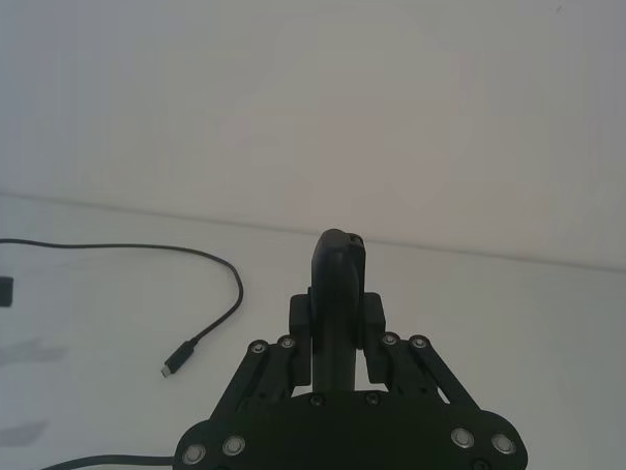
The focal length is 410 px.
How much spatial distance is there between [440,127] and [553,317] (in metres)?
0.24

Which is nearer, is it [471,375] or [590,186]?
[471,375]

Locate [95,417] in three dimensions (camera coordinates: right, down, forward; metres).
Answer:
(-0.152, 0.128, 0.285)

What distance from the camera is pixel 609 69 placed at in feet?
1.37

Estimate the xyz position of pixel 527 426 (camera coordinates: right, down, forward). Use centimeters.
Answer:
(14.6, 13.0, 27.2)

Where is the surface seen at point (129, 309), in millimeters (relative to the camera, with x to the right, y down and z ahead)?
(-178, 72, 397)

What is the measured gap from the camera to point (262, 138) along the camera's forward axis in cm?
54.2

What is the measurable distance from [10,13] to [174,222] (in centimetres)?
34.4

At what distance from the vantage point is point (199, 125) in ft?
1.82

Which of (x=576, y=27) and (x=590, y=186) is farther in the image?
(x=590, y=186)

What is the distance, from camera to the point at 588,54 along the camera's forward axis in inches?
16.39

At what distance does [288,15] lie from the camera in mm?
464

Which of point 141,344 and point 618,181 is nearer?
point 141,344

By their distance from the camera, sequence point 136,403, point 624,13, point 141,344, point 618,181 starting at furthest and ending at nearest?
point 618,181 > point 624,13 > point 141,344 > point 136,403

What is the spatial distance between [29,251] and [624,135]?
70.9cm

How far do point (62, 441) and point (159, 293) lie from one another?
169mm

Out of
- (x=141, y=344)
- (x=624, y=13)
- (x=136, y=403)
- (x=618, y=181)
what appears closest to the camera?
(x=136, y=403)

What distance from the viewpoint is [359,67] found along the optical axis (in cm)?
47.2

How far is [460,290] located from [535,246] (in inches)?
6.90

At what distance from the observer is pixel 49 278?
44.5cm

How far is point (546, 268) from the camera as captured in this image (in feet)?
1.57

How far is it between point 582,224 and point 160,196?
585 millimetres

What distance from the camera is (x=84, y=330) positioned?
36.7 cm
